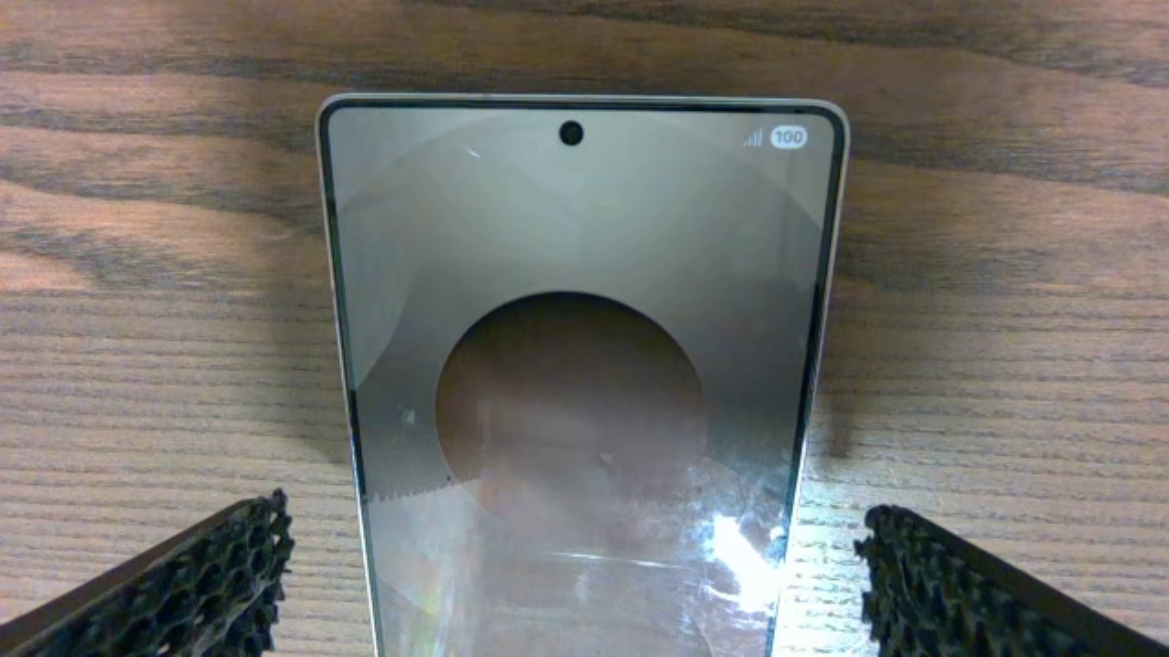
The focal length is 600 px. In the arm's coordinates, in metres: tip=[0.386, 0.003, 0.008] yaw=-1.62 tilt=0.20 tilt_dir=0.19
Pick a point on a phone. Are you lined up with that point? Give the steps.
Phone: at (581, 238)
Where the gripper would land: (586, 508)
Error right in the picture ≈ 0.000 m
Error up in the picture ≈ 0.048 m
Picture right, in the arm's axes = (cos(yaw), sin(yaw)) = (cos(-1.62), sin(-1.62)) = (-0.049, -0.999)
Picture up, in the arm's axes = (-sin(yaw), cos(yaw)) = (0.999, -0.049)
Move = error right × picture right + error up × picture up = 0.000 × (-0.049, -0.999) + 0.048 × (0.999, -0.049) = (0.048, -0.002) m
Target = tip + move = (0.386, 0.003) + (0.048, -0.002) = (0.434, 0.001) m
Distance to move = √(0.048² + (-0.002)²) = 0.048 m
Lined up (within 0.02 m)? 0.048 ≥ 0.02, so no
